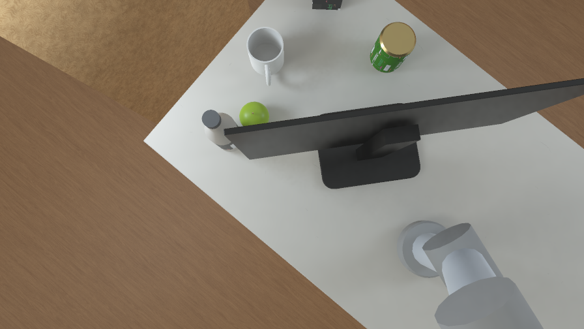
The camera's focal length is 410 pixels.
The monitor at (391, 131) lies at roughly 64 centimetres from the camera.
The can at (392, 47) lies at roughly 82 centimetres from the camera.
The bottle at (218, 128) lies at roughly 71 centimetres from the camera.
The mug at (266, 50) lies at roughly 93 centimetres from the camera.
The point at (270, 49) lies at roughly 93 centimetres from the camera.
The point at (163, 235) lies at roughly 182 centimetres from the camera.
